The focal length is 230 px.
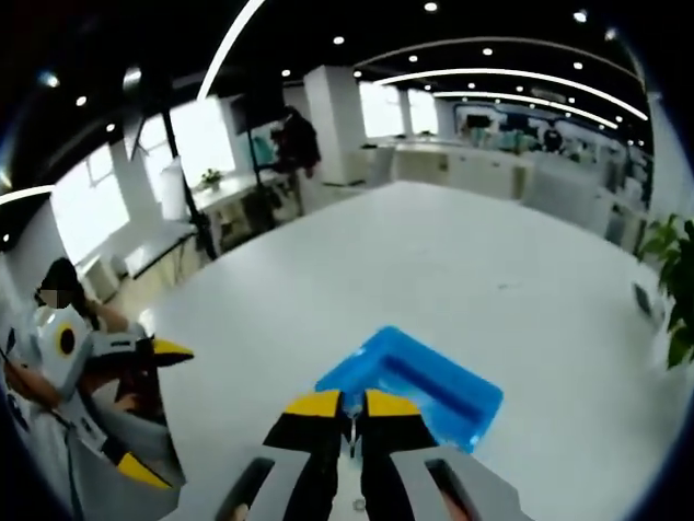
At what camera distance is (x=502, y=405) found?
196mm

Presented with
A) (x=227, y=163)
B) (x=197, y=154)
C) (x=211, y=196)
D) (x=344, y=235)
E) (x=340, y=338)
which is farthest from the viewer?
(x=227, y=163)

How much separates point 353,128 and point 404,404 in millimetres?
4113

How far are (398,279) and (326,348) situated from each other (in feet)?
0.651

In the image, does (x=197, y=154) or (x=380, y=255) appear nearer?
(x=380, y=255)

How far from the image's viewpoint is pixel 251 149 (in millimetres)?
1475

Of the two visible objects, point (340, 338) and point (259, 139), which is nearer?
point (340, 338)

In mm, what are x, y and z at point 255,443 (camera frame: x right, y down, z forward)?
(-114, 221, 202)

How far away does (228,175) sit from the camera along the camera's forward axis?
3.544 metres

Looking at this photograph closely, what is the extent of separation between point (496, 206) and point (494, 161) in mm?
1706

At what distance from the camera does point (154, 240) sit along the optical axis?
1.786ft

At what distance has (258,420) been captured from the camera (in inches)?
9.11

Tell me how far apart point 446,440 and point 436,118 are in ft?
22.053

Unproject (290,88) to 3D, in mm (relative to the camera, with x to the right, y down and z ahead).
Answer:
(-1044, -3232, 3355)

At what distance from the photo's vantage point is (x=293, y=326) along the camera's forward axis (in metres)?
0.375

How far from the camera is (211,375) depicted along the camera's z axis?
0.969ft

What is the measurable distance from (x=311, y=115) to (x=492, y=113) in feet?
12.414

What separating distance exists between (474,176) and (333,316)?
96.73 inches

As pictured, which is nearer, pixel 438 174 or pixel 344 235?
pixel 344 235

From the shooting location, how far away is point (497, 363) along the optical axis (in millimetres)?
249

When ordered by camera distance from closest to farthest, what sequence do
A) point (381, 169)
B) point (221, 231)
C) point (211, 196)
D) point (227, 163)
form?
point (381, 169)
point (221, 231)
point (211, 196)
point (227, 163)

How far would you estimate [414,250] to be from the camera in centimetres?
52.8

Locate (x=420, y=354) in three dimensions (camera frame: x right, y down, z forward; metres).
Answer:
(0.087, 0.109, 0.248)
